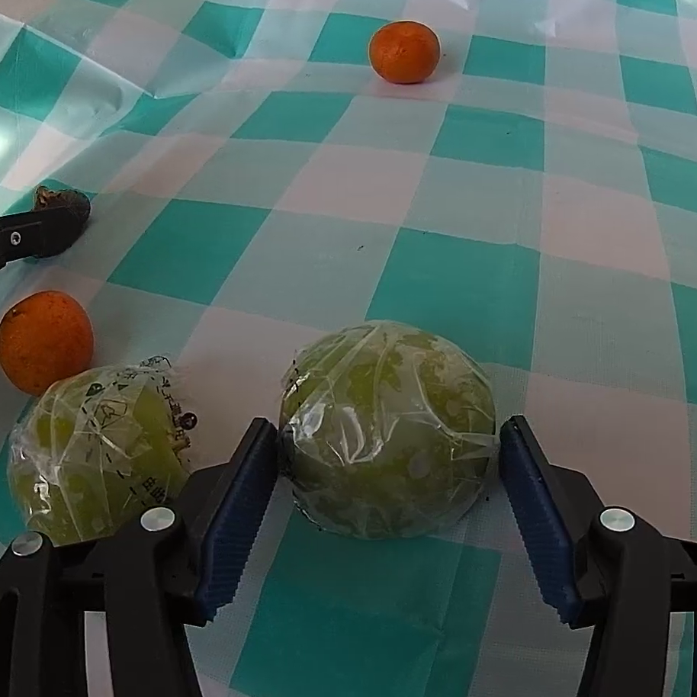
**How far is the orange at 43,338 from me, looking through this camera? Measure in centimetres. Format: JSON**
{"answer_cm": 12.2}

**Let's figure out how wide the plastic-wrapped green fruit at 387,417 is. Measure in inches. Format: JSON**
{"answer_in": 1.9}

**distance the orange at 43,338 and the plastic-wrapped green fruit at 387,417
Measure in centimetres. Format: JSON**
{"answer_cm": 11.6}

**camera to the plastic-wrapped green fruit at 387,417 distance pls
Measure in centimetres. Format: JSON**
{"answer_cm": 9.7}

